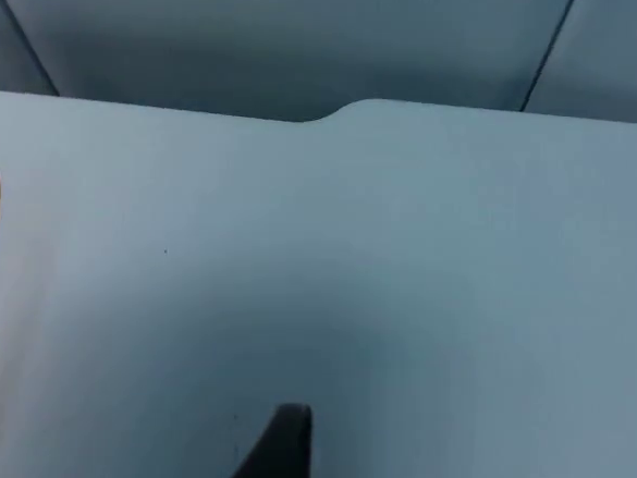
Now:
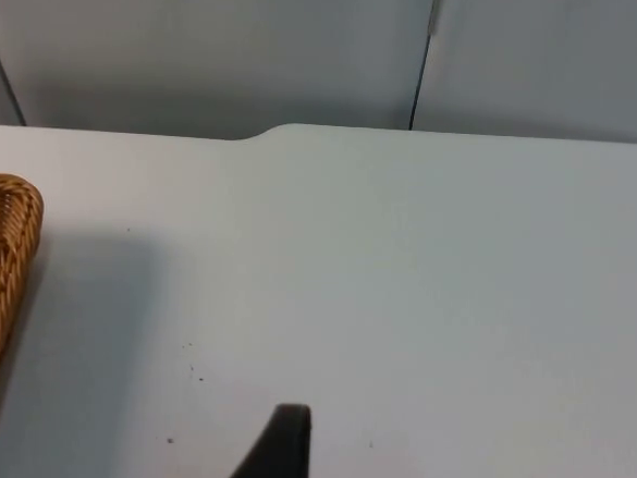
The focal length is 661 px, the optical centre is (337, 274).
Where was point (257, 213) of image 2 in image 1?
[323, 233]
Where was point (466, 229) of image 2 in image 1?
[594, 267]
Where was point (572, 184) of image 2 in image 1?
out of view
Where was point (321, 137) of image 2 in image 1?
[410, 121]
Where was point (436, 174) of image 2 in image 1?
[558, 182]
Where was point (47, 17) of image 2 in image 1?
out of view
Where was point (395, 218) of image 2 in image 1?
[501, 247]
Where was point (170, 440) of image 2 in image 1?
out of view
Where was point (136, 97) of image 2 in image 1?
[178, 54]
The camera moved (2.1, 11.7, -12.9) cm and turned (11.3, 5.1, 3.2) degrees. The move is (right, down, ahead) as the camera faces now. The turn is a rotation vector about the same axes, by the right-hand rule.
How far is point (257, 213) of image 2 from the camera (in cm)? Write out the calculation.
Same point in image 1: (323, 233)
Lens distortion: small
Without the rotation = (323, 233) rotated by (-11.3, -5.1, -3.2) degrees = (265, 367)
Disparity in y = 367 − 213 = 154 px
Pixels from centre = 367 − 274 = 93 px
Depth = (focal length × move down − pixels from centre × move ahead) ÷ disparity = (661 × 11.7 − 93 × (-12.9)) ÷ 154 = (7733.7 − (-1199.7)) ÷ 154 = 8933.4 ÷ 154 = 58.0 cm
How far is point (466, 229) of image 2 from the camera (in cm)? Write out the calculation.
Same point in image 1: (594, 267)
Lens distortion: small
Without the rotation = (594, 267) rotated by (-11.3, -5.1, -3.2) degrees = (534, 384)
Disparity in y = 384 − 229 = 155 px
Pixels from centre = 384 − 274 = 110 px
Depth = (focal length × move down − pixels from centre × move ahead) ÷ disparity = (661 × 11.7 − 110 × (-12.9)) ÷ 155 = (7733.7 − (-1419)) ÷ 155 = 9152.7 ÷ 155 = 59.0 cm
